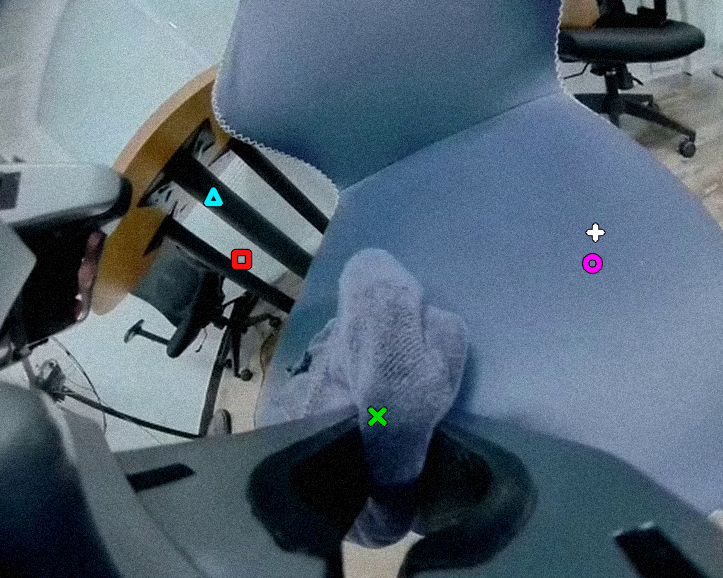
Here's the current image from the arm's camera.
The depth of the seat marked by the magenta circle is 8.1 cm.
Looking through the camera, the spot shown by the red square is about 154.4 cm away.
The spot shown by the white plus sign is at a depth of 8.4 cm.
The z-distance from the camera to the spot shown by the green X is 7.8 cm.
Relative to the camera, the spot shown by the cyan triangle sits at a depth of 47.4 cm.
